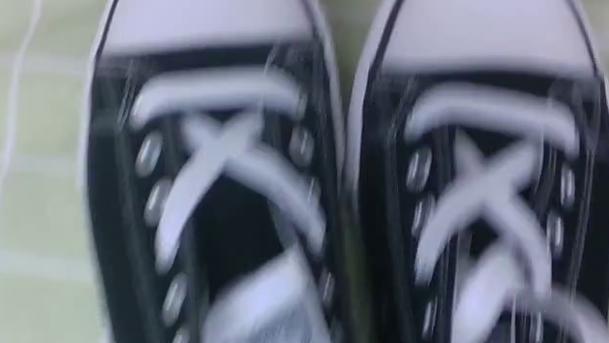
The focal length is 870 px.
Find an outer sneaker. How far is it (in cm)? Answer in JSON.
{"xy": [212, 152], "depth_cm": 26.2}
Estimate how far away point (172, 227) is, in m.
0.258
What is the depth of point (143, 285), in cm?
26.1
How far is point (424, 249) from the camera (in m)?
0.264
